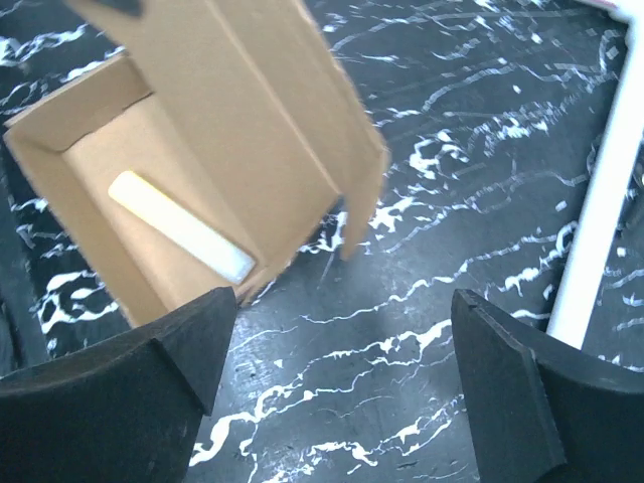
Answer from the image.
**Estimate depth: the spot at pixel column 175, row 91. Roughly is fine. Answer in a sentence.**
The camera is 289 millimetres from the spot at pixel column 175, row 91.

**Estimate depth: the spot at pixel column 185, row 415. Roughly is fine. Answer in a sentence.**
The camera is 112 millimetres from the spot at pixel column 185, row 415.

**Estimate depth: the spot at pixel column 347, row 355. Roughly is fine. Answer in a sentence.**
The camera is 329 millimetres from the spot at pixel column 347, row 355.

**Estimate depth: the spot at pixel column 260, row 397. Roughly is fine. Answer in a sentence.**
The camera is 331 millimetres from the spot at pixel column 260, row 397.

